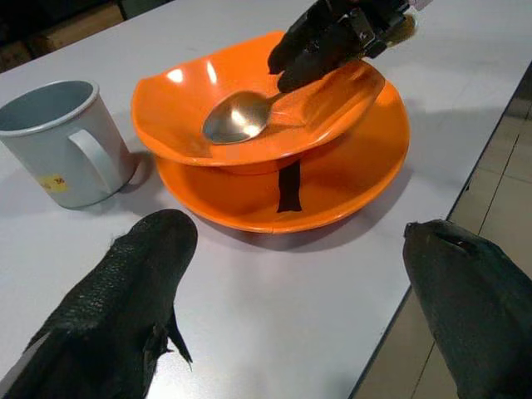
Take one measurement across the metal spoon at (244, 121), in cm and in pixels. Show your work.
True span ≈ 4.3 cm
Opposite edges: (244, 91), (244, 140)
Apparent span = 140 - 91 = 49 px
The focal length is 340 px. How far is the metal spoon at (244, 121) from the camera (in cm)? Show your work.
Distance from the camera = focal length · true span / apparent span = 340 · 4.3 / 49 = 29.8 cm
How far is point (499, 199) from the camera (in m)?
1.11
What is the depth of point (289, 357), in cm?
18.1
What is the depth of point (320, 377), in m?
0.17
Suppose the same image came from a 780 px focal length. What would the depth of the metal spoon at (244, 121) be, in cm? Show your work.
Distance from the camera = focal length · true span / apparent span = 780 · 4.3 / 49 = 68.4 cm
